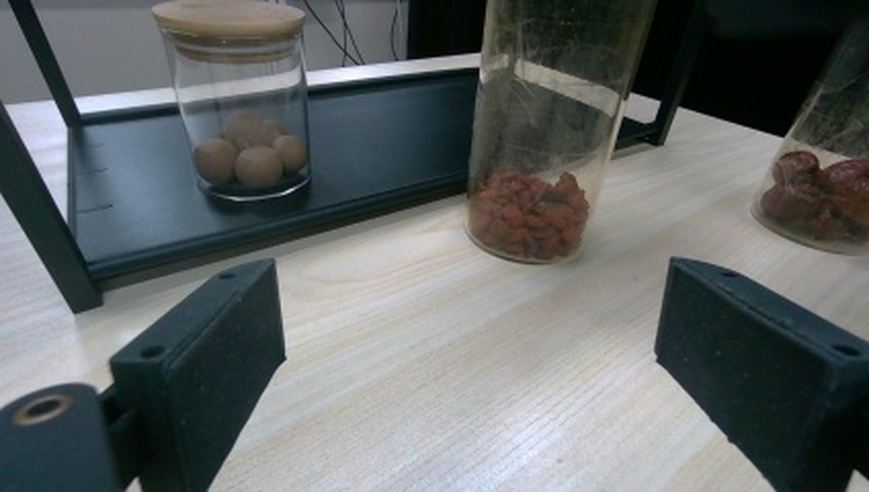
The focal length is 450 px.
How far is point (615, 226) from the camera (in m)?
0.251
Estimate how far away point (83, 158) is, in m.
0.261
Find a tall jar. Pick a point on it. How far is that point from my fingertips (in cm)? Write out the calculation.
Where the fingertips would meet: at (472, 275), depth ≈ 11.4 cm
Tall jar: at (234, 39), depth ≈ 19.1 cm
Ahead = object depth − fingertip depth = 19.1 − 11.4 = 7.7 cm
Right of the fingertips ≈ -9.6 cm
Down from the fingertips ≈ -9.7 cm
Distance = √(ahead² + right² + down²) = √(7.7² + (-9.6)² + (-9.7)²) = 15.7 cm
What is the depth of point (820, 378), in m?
0.057
